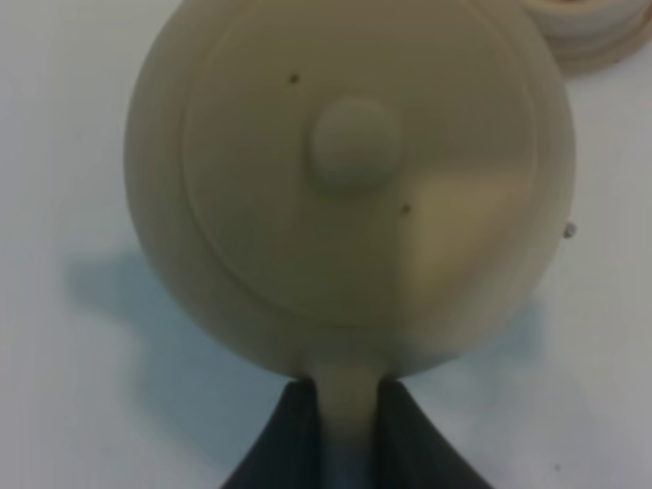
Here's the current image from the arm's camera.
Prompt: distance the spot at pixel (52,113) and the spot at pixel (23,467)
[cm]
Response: 19 centimeters

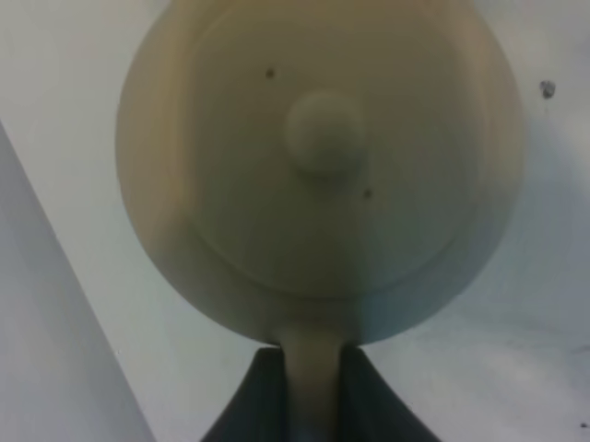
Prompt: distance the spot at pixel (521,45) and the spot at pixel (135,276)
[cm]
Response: 27 centimeters

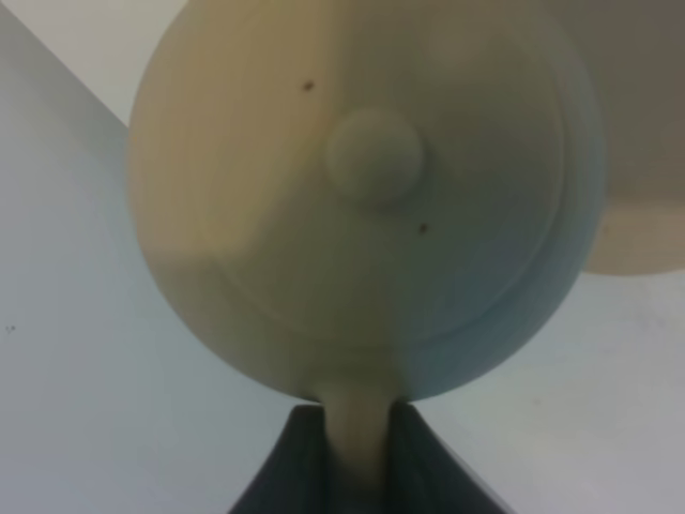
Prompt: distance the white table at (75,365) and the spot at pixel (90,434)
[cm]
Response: 5 centimeters

